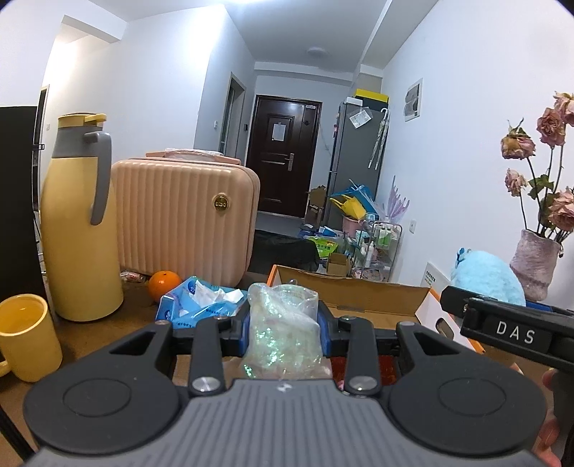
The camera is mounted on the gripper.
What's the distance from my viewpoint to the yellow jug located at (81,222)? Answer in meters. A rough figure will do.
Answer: Around 0.29 m.
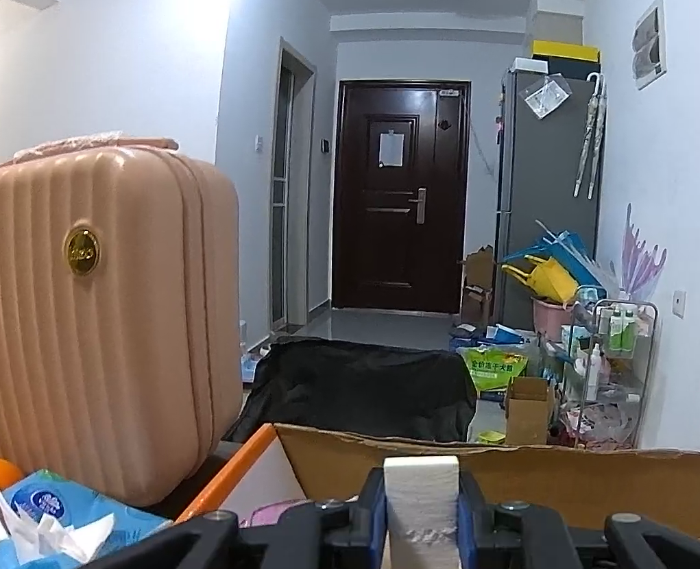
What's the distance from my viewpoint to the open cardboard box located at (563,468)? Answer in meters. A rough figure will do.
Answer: Around 0.26 m.
